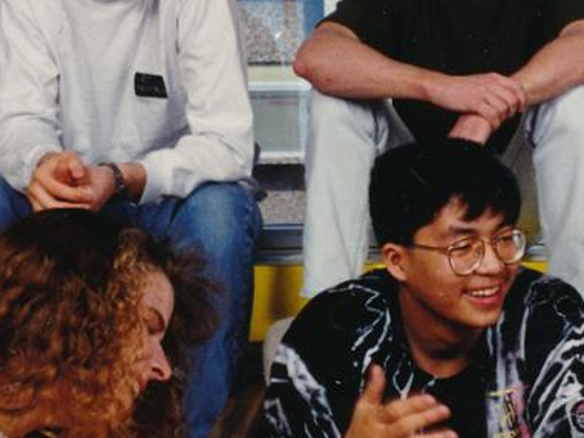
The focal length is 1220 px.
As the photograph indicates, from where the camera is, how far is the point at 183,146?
111 inches

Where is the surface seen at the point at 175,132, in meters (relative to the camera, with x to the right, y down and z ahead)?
(-0.28, -0.21, 3.07)

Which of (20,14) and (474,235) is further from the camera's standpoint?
(20,14)

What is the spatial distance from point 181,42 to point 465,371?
4.08 ft

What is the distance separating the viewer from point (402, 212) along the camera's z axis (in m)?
2.16

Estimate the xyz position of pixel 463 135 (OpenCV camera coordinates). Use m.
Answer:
(0.38, -0.18, 2.66)

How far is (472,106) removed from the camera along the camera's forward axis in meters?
2.69

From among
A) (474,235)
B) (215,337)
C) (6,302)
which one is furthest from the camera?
(215,337)

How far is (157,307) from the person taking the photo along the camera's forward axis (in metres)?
1.60

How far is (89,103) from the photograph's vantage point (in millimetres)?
3078

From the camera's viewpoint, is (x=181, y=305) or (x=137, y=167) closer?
(x=181, y=305)

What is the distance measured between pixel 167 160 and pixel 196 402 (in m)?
0.56

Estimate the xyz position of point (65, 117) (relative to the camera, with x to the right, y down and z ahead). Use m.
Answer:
(-0.55, -0.25, 3.08)

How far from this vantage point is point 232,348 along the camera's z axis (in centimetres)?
269

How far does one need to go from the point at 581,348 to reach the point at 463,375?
0.21m

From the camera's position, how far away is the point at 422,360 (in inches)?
84.8

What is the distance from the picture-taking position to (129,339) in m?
1.47

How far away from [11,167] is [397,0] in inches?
39.2

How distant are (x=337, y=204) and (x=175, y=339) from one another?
1.11 meters

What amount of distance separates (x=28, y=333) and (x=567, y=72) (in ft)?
5.60

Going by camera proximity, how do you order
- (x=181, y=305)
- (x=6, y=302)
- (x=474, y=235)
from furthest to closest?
(x=474, y=235)
(x=181, y=305)
(x=6, y=302)

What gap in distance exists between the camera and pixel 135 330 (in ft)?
4.88

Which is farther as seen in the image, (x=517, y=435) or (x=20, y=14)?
(x=20, y=14)
